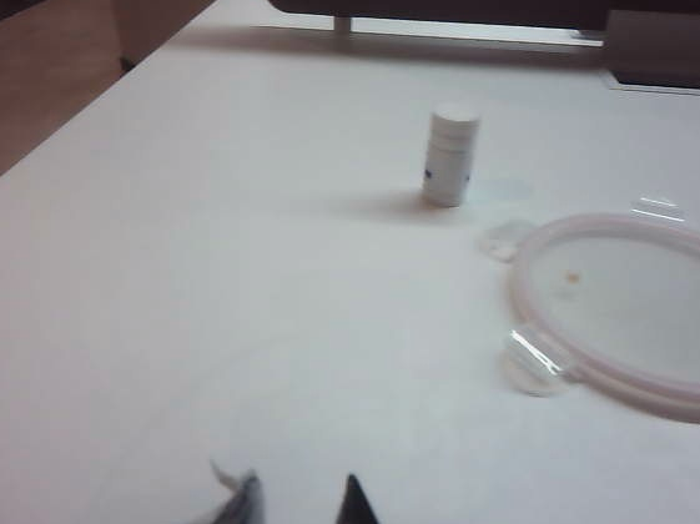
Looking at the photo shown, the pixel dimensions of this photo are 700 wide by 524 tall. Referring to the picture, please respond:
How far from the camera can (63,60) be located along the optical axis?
2.33m

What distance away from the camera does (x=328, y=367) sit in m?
0.28

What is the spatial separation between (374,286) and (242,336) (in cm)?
8.2

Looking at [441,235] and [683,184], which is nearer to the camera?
[441,235]

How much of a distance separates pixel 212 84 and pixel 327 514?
0.49m

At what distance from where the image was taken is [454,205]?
0.41 meters

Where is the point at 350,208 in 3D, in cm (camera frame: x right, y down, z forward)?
(0.0, -3.7, 40.0)

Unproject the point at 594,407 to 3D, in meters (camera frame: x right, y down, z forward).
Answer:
(0.113, 0.067, 0.261)

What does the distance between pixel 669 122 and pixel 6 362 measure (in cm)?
56.4

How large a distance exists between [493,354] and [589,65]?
514 millimetres

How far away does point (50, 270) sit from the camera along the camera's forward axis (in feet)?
1.11

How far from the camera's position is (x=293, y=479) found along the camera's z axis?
23.0 cm

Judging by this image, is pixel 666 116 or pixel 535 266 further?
pixel 666 116

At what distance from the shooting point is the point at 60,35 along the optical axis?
2.60 m

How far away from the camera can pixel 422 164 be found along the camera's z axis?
458 mm

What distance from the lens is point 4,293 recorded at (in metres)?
0.32

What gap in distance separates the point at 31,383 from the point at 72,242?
4.65 inches

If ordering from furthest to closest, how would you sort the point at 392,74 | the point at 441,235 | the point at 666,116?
1. the point at 392,74
2. the point at 666,116
3. the point at 441,235

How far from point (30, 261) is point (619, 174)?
0.42m

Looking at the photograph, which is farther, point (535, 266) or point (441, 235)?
point (441, 235)

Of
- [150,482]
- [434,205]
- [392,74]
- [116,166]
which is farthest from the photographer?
[392,74]

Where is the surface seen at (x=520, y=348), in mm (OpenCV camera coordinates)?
(88, 45, 290)

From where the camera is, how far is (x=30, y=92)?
2.06 m
